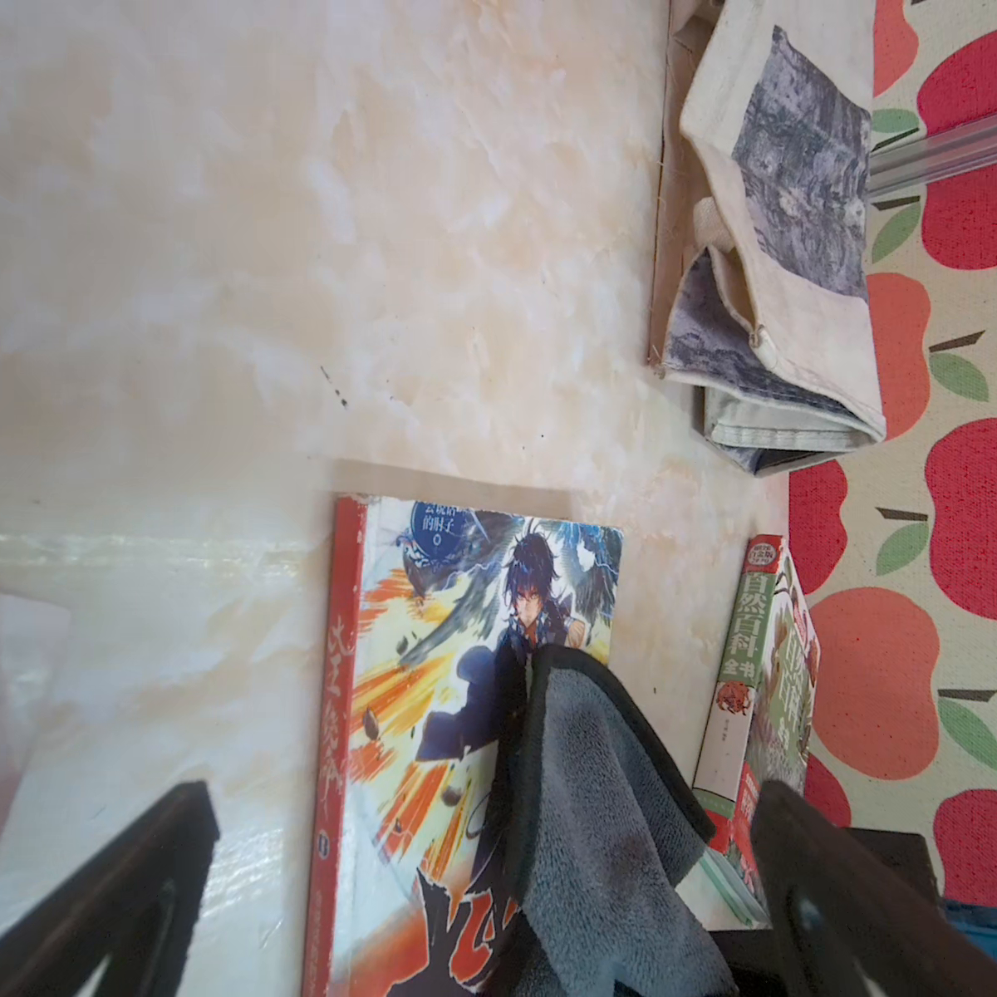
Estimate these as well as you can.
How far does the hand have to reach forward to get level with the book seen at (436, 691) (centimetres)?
7.9 centimeters.
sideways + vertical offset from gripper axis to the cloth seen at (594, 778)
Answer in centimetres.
4.3 centimeters to the right and 10.1 centimeters down.
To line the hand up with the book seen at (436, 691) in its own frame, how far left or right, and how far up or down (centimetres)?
1.6 centimeters to the left and 5.6 centimeters down.
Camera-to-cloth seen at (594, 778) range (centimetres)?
21.4 centimeters.
